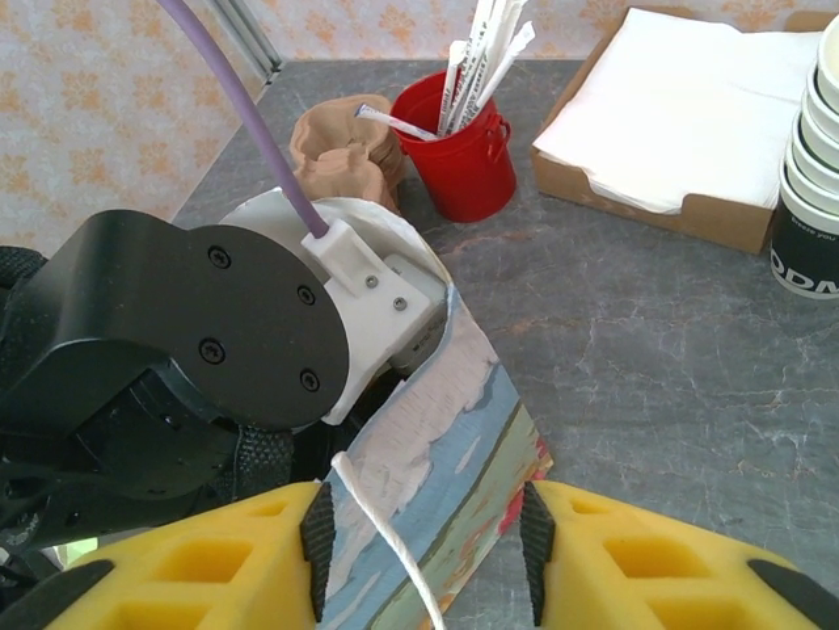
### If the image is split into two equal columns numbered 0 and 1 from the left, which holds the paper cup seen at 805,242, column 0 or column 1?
column 1

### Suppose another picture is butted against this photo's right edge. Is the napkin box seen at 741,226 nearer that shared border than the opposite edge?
yes

